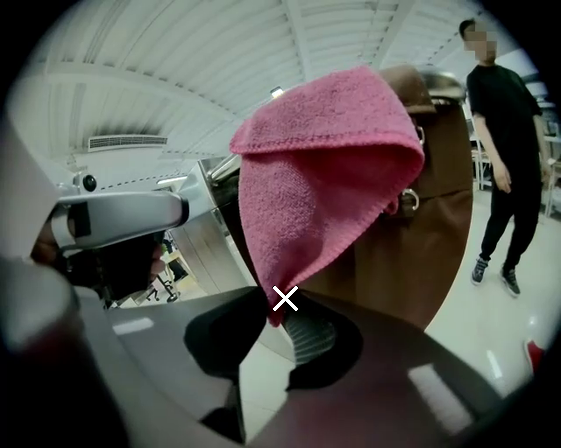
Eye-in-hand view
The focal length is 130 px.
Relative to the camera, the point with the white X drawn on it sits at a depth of 9.5 cm.
